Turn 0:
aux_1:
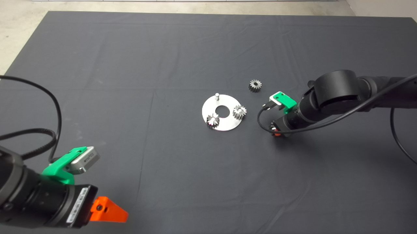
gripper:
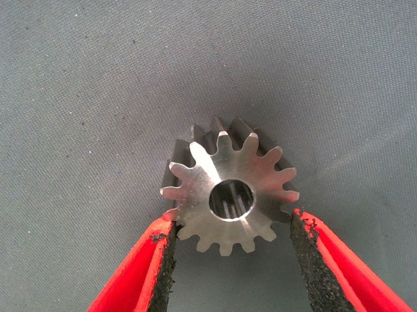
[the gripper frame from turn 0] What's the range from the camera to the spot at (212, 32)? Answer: Approximately 10.1 centimeters.
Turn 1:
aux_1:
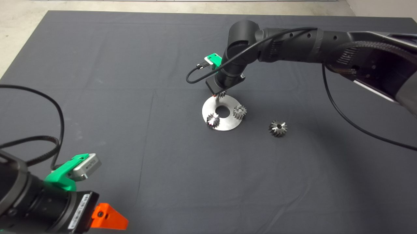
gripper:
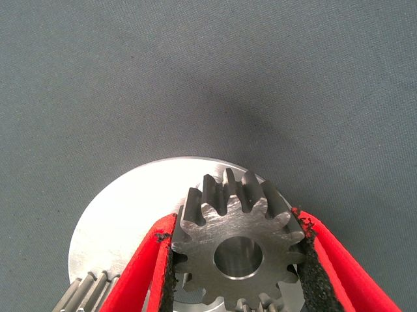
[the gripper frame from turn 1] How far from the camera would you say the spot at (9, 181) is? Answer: Approximately 13.4 centimeters.
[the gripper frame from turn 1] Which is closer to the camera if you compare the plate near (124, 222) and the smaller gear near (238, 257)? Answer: The smaller gear.
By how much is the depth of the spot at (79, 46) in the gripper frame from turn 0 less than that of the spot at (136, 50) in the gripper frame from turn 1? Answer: 2.4 centimeters.
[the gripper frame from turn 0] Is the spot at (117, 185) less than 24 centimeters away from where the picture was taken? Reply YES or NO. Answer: YES.
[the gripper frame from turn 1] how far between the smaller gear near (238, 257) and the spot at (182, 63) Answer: Approximately 9.3 centimeters.
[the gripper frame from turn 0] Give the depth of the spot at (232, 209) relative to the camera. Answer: Approximately 9.0 centimeters.
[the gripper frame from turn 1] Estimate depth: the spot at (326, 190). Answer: Approximately 14.2 centimeters.
